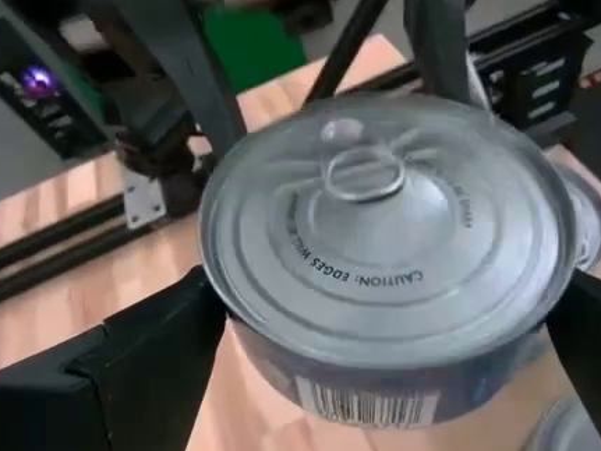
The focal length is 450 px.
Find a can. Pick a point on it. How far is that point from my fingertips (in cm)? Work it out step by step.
Where the fingertips would meet: at (382, 288), depth ≈ 11.0 cm
Can: at (389, 238), depth ≈ 9.4 cm
Forward = object depth − fingertip depth = 9.4 − 11.0 = -1.6 cm
Right of the fingertips ≈ 0.0 cm
Down from the fingertips ≈ -1.3 cm
Total distance = √(forward² + right² + down²) = √((-1.6)² + 0.0² + (-1.3)²) = 2.1 cm
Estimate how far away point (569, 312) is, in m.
0.093
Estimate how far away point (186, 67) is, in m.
0.145
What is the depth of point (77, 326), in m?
0.541
